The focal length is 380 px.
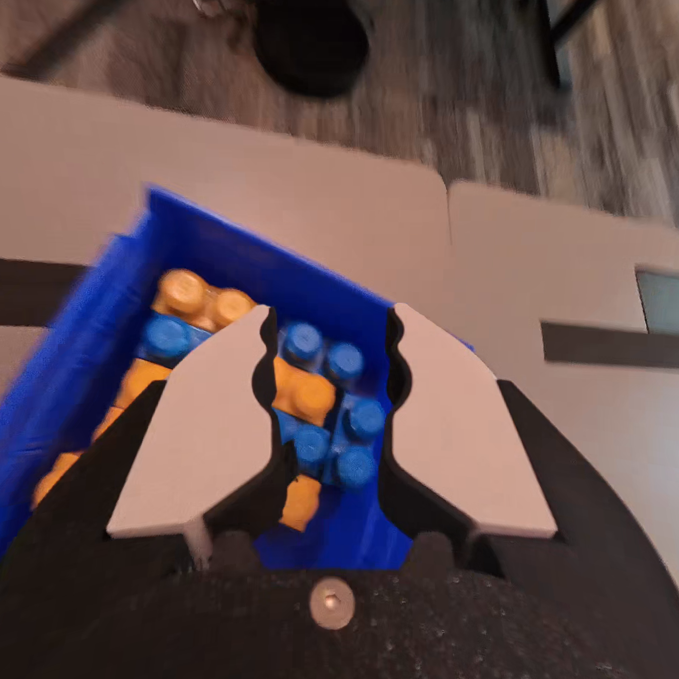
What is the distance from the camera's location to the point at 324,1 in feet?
3.571

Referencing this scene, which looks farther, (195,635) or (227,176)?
(227,176)

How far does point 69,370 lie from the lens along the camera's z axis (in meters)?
0.193

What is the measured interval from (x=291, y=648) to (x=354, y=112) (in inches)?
58.25

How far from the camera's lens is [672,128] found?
188.4cm

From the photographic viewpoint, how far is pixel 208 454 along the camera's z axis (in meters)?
0.074

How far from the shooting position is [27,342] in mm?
253

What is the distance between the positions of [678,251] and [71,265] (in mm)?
708

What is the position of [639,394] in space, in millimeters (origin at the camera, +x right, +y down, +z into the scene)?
(339, 61, 441)

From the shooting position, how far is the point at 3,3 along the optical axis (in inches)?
38.91

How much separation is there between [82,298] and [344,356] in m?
0.153

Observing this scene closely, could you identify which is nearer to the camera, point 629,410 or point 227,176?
point 227,176

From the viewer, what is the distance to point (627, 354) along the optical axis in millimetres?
451

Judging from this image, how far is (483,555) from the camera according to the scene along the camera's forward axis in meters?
0.063

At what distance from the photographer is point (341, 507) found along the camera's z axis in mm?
288

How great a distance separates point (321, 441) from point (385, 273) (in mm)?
179

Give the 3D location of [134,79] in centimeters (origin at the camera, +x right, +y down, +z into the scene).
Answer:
(-58.4, -73.9, 106.2)

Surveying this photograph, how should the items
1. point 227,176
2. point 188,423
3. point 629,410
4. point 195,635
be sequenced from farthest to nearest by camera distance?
point 629,410 → point 227,176 → point 188,423 → point 195,635

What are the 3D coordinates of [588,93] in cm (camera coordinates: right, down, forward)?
(111.6, -110.9, 173.2)

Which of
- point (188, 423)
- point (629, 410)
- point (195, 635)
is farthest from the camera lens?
point (629, 410)

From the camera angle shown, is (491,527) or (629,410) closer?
(491,527)

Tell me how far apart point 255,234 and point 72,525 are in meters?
0.176

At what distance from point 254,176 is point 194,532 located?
0.328 metres
